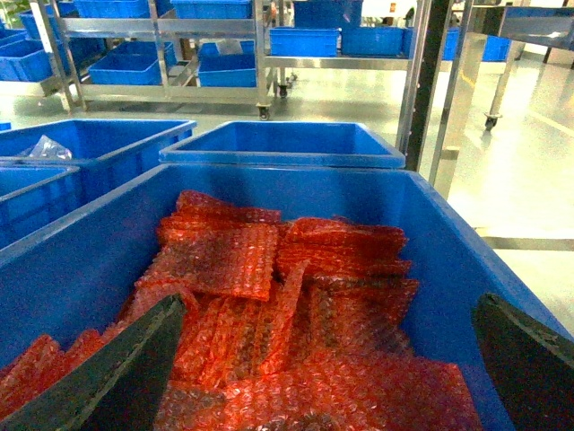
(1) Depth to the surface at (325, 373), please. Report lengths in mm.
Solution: 238
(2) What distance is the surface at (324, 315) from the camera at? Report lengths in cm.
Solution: 34.1
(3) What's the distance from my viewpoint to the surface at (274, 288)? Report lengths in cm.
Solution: 38.1
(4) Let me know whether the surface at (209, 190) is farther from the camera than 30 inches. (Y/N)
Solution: N
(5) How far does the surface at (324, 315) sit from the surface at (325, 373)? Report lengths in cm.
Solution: 10.5
